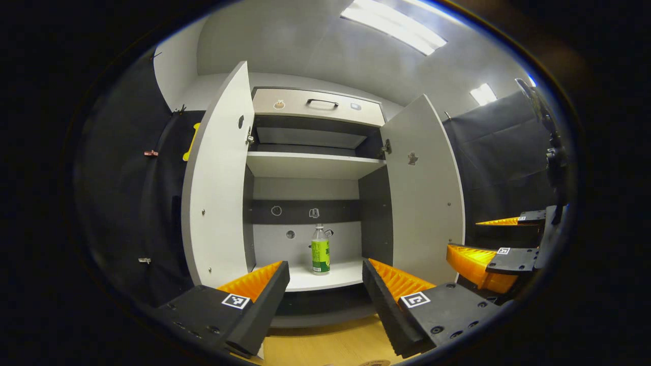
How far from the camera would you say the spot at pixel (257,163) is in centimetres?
52.5 cm.
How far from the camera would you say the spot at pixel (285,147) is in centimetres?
73.9 cm.
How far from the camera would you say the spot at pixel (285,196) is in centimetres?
69.6 cm.
